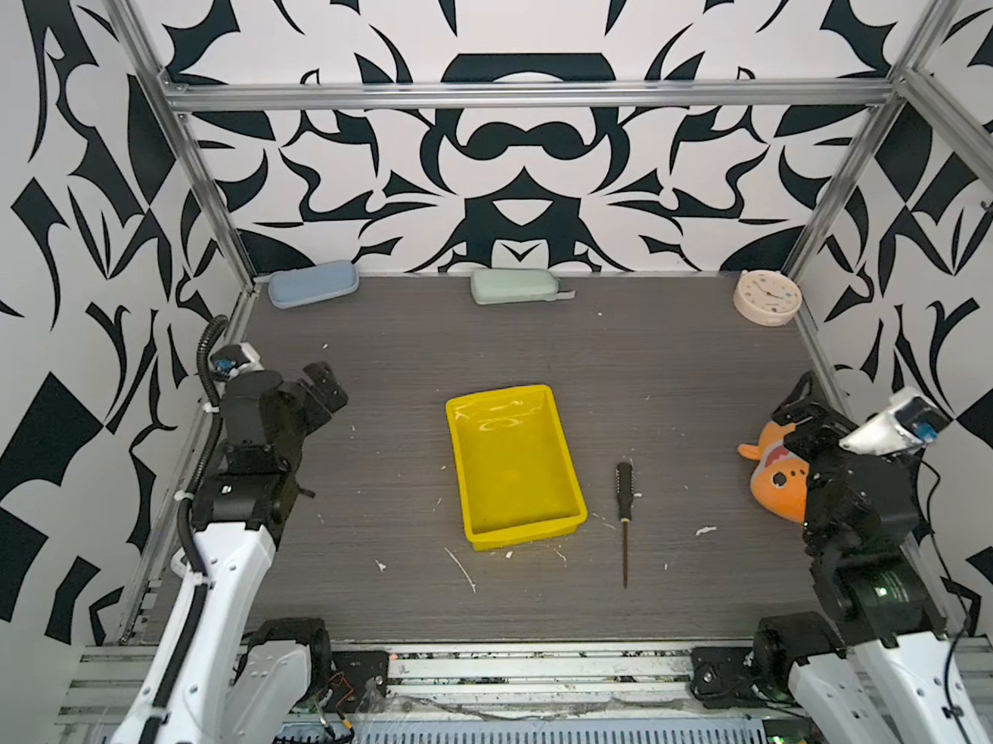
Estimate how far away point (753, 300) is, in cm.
115.7
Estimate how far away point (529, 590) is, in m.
0.835
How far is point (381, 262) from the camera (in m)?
1.258
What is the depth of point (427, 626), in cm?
80.2
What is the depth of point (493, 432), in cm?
100.2
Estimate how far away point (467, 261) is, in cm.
124.9
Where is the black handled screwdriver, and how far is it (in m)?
(623, 477), 0.923 m
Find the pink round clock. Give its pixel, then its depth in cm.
(766, 297), 116.5 cm
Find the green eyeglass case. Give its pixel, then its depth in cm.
(488, 287), 117.1 cm
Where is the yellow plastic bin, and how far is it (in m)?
(516, 481), 0.930 m
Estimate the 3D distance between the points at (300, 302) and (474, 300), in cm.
35.6
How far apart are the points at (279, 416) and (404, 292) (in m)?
0.668
